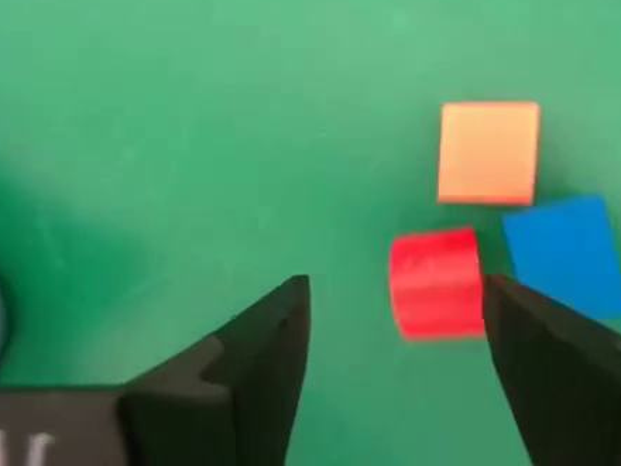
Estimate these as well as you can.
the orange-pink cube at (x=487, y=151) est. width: 1.2 inches.
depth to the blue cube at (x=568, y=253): 5.3 inches.
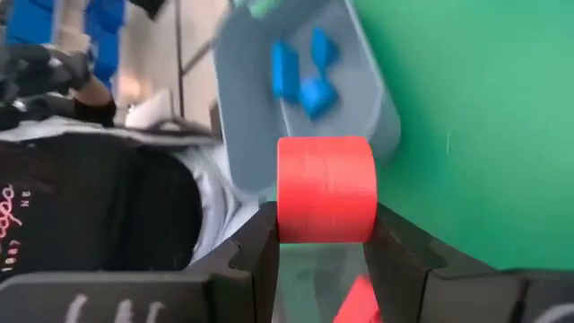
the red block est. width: 1.2 inches.
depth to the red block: 3.5 inches.
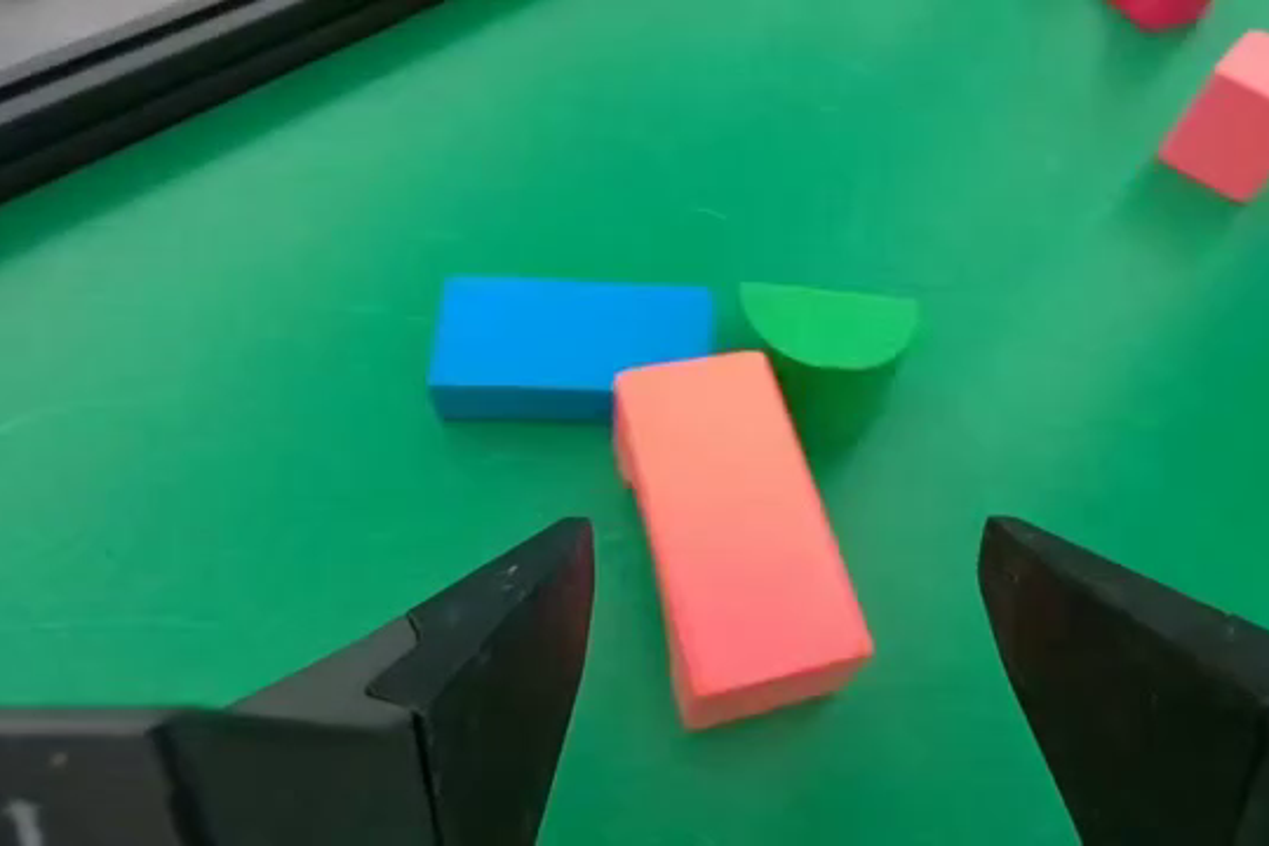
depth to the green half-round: 6.1 inches.
